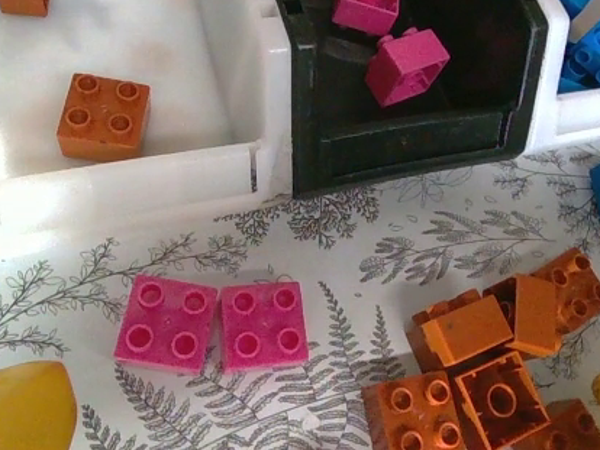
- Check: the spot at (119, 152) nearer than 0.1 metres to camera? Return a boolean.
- false
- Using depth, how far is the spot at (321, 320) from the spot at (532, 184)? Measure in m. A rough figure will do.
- Around 0.14 metres, point to point.
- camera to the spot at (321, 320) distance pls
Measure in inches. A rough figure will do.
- Around 10 inches.
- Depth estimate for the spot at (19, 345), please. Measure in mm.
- Depth: 222 millimetres.
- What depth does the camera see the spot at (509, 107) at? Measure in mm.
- About 254 millimetres from the camera.
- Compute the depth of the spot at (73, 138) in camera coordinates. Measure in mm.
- Roughly 230 millimetres.
